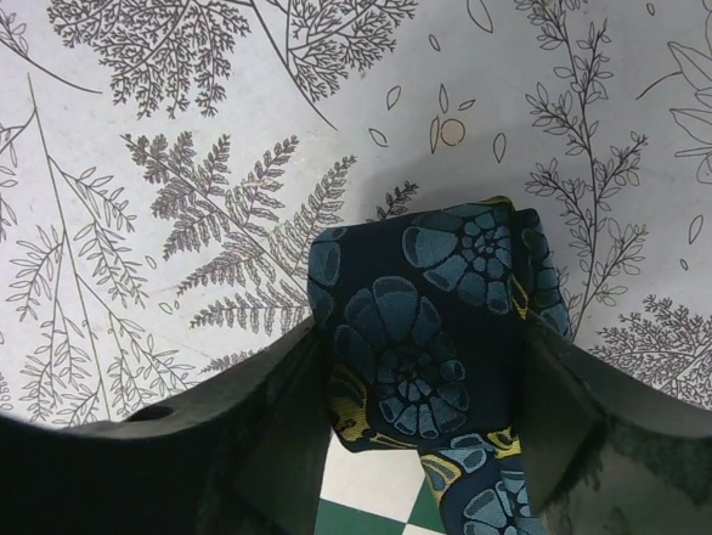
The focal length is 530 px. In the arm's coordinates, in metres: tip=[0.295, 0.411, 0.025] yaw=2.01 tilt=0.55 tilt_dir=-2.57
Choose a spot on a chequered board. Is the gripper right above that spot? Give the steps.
Chequered board: pixel (376, 495)
Going straight down, the gripper lands at: (422, 313)
Offset right in the picture ≈ -0.019 m
Offset up in the picture ≈ -0.086 m
Picture right, in the arm's axes = (cos(yaw), sin(yaw)) = (cos(2.01), sin(2.01)) = (-0.425, 0.905)
Picture up, in the arm's axes = (-sin(yaw), cos(yaw)) = (-0.905, -0.425)
Move = offset right · picture right + offset up · picture up = -0.019 · (-0.425, 0.905) + (-0.086) · (-0.905, -0.425) = (0.086, 0.019) m
Target = tip + move = (0.295, 0.411) + (0.086, 0.019) = (0.381, 0.430) m
Length of the move = √(0.086² + 0.019²) = 0.088 m
Lined up (within 0.02 m)? 0.088 ≥ 0.02, so no
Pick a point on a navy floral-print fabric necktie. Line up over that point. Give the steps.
Navy floral-print fabric necktie: pixel (429, 280)
Going straight down, the gripper lands at: (422, 313)
Offset right in the picture ≈ 0.005 m
Offset up in the picture ≈ 0.020 m
Picture right, in the arm's axes = (cos(yaw), sin(yaw)) = (cos(2.01), sin(2.01)) = (-0.425, 0.905)
Picture up, in the arm's axes = (-sin(yaw), cos(yaw)) = (-0.905, -0.425)
Move = offset right · picture right + offset up · picture up = 0.005 · (-0.425, 0.905) + 0.020 · (-0.905, -0.425) = (-0.020, -0.004) m
Target = tip + move = (0.295, 0.411) + (-0.020, -0.004) = (0.275, 0.407) m
Length of the move = √((-0.020)² + (-0.004)²) = 0.02040 m
Lined up already (within 0.02 m)? 0.02040 ≥ 0.02, so no
